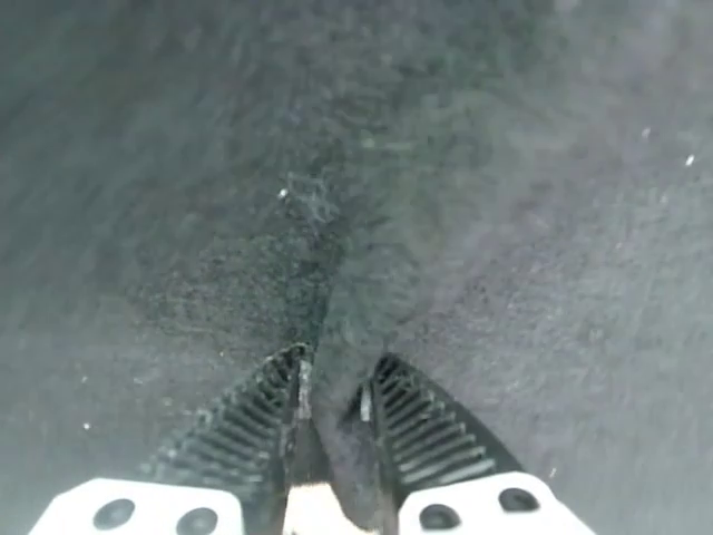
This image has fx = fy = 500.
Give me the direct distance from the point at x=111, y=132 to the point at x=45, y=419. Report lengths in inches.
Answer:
Estimated: 3.4 inches.
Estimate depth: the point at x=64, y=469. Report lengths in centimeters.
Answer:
About 15.0 centimeters from the camera.
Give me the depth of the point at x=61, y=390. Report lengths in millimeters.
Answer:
Depth: 138 millimeters.
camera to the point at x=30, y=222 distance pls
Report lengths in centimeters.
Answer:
Looks like 11.6 centimeters.
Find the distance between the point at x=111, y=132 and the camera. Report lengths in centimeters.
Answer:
About 10.9 centimeters from the camera.
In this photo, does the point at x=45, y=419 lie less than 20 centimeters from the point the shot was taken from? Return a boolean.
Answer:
True
